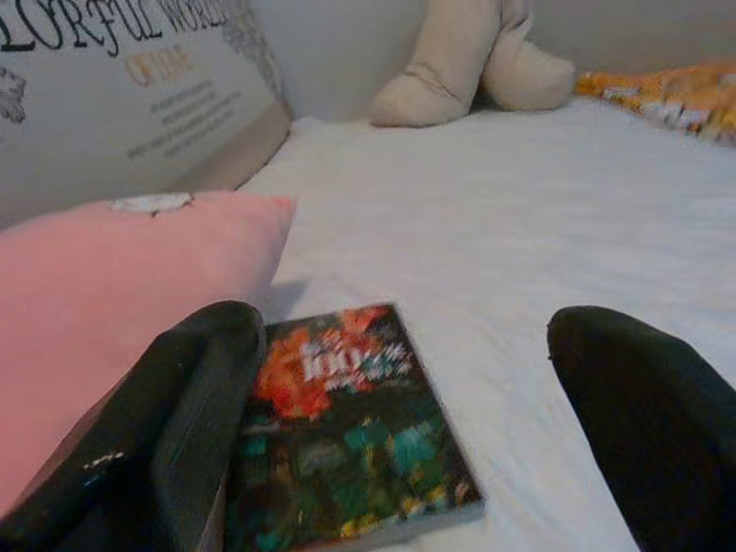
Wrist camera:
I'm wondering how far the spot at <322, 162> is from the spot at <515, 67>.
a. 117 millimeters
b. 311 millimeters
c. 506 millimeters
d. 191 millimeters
c
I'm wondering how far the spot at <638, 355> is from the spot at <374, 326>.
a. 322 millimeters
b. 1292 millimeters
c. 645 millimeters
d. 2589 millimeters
a
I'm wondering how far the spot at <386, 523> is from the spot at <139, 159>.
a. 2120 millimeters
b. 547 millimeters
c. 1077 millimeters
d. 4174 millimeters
b
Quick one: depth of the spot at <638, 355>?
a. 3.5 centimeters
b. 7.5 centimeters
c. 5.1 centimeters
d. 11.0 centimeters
b
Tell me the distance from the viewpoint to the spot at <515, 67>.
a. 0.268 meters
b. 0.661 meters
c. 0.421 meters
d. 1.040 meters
d
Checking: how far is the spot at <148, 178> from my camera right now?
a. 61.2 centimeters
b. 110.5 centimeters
a
